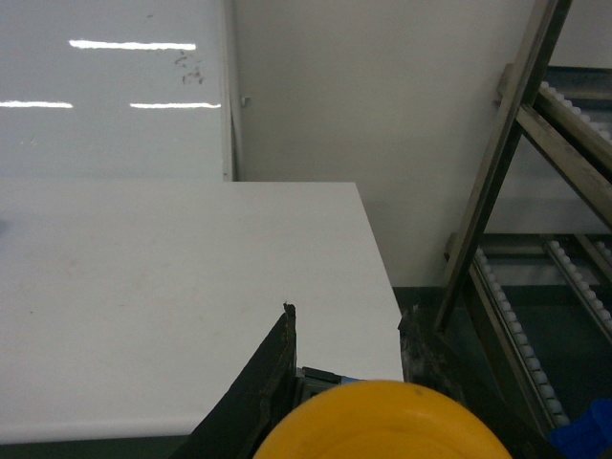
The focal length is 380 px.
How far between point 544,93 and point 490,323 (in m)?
0.588

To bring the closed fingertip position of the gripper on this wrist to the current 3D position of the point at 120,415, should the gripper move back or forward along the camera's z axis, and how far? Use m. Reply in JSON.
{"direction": "forward", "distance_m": 0.272}

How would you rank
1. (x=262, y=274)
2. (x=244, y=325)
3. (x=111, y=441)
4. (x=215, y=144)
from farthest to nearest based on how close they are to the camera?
(x=215, y=144) → (x=262, y=274) → (x=244, y=325) → (x=111, y=441)

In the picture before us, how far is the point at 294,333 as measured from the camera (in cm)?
9.0

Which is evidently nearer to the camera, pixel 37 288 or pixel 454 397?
pixel 454 397

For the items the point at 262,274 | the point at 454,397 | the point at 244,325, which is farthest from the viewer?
the point at 262,274

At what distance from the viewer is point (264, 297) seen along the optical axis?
1.653 feet

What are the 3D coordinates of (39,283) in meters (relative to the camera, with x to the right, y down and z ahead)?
(-0.361, 0.054, 0.506)

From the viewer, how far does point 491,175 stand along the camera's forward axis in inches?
37.20

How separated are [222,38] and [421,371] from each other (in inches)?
28.28

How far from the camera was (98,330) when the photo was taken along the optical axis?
45.0 cm

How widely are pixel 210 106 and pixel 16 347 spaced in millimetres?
490

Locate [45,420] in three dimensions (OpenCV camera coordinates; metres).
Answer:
(-0.254, 0.169, 0.366)

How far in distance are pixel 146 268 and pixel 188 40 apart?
42.4 centimetres

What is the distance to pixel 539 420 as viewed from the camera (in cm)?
88.6

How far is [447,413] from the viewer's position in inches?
2.64

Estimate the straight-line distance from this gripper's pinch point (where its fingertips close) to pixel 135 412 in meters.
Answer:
0.359

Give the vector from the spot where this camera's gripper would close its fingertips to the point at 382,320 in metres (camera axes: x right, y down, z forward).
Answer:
(0.079, 0.076, 0.384)

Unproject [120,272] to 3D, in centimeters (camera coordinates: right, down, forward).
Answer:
(-26.5, 4.1, 53.0)

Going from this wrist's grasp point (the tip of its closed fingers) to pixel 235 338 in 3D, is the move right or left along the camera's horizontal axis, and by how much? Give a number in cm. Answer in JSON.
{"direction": "left", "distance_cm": 9.9}

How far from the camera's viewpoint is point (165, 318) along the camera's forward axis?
0.467m

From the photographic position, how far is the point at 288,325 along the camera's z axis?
0.089m

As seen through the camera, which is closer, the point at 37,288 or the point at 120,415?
the point at 120,415

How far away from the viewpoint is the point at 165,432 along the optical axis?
37.0 centimetres

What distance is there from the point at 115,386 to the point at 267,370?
1.297ft

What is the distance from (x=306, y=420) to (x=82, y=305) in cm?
50.2

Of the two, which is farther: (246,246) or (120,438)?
(246,246)
